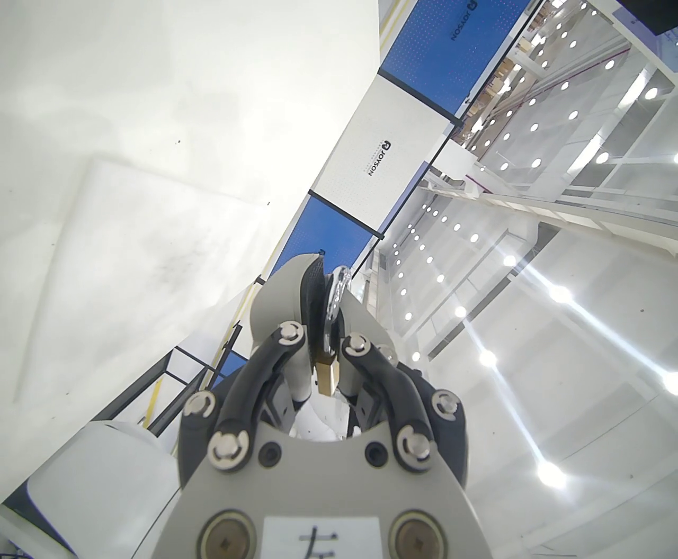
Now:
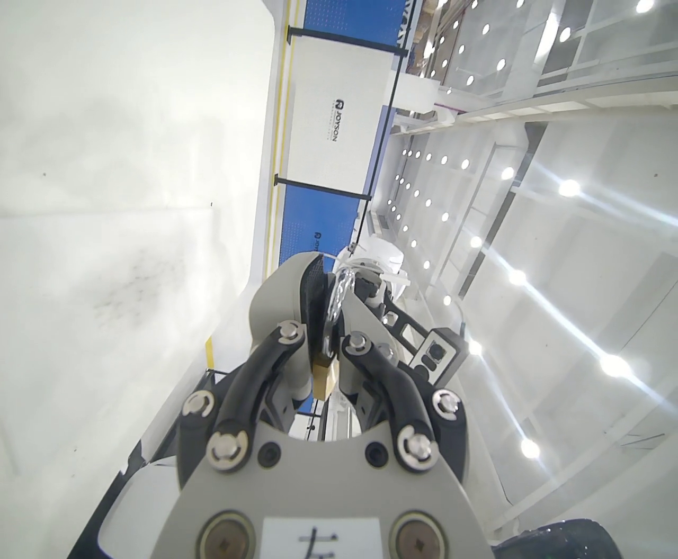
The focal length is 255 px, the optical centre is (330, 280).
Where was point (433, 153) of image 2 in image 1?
[449, 217]
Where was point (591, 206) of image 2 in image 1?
[575, 318]
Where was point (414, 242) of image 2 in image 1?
[404, 291]
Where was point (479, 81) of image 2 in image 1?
[512, 170]
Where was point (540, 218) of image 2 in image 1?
[525, 311]
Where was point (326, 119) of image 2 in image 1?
[369, 153]
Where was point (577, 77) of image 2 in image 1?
[600, 199]
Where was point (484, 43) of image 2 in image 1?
[528, 139]
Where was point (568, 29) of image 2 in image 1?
[606, 154]
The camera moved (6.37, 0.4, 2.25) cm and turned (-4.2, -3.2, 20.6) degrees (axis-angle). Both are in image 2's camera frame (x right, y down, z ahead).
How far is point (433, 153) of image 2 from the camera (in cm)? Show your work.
Same point in image 1: (449, 217)
Lens distortion: small
Corrected for the turn = (449, 217) rotated by (4.2, 3.2, -20.6) degrees = (435, 152)
Shift in x = 435 - 433 = 2 px, too small to triangulate
Estimated depth ≈ 961.4 cm
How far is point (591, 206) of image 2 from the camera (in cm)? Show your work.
Same point in image 1: (575, 318)
Lens distortion: too large to triangulate
Estimated depth ≈ 469.7 cm
